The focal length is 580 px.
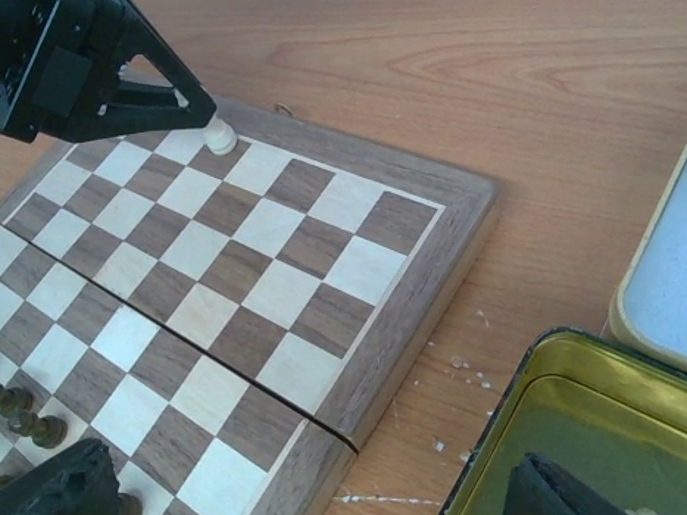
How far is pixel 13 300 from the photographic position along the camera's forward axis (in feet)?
1.048

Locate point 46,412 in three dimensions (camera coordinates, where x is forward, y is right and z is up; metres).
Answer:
(0.276, -0.149, -0.078)

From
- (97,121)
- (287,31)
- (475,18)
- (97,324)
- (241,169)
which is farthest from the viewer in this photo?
(287,31)

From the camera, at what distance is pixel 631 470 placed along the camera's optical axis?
22.9 centimetres

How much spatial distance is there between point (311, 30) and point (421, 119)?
130mm

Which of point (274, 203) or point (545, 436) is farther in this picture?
point (274, 203)

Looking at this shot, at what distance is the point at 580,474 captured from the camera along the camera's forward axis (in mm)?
231

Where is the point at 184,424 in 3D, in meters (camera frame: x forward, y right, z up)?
(0.257, -0.073, -0.076)

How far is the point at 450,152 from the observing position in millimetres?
337

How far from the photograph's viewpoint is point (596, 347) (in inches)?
8.35

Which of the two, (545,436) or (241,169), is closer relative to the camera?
(545,436)

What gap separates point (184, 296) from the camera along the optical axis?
11.57 inches

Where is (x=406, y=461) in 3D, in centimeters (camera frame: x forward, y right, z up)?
(25.2, 2.8, -9.0)

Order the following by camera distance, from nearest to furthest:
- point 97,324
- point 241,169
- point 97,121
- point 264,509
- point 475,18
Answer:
1. point 264,509
2. point 97,121
3. point 97,324
4. point 241,169
5. point 475,18

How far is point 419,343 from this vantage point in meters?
0.270

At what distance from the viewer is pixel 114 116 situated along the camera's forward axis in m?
0.268

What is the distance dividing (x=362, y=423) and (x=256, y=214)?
12.9cm

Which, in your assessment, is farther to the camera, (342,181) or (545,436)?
(342,181)

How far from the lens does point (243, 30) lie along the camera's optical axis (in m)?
0.446

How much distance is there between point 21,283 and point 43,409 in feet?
0.285

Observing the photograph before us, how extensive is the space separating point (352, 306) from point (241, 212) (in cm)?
8.9

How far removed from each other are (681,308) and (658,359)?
0.072 metres

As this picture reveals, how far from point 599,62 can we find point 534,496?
326 mm
